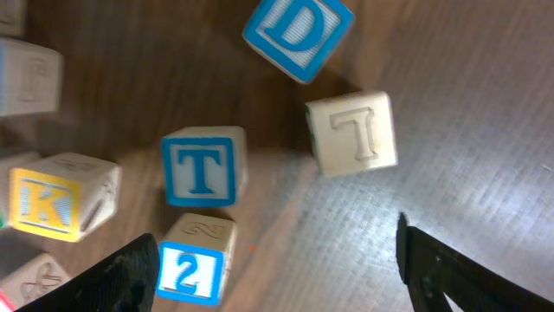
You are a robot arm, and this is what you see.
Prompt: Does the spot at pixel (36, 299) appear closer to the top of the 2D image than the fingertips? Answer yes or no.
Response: No.

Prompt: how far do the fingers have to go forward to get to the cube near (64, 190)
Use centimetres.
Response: 3.0 cm along the approach axis.

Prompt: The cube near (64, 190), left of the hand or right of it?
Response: Looks like left.

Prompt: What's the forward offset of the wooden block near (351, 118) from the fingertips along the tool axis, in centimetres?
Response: I'd say 3.2 cm.

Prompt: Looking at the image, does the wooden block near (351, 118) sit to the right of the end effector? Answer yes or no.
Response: yes

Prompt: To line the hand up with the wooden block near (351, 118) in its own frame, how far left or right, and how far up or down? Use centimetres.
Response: Shift 2.9 cm right and 3.9 cm up.

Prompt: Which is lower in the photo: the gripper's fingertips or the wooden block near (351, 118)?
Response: In the photo, the gripper's fingertips appear lower than the wooden block near (351, 118).

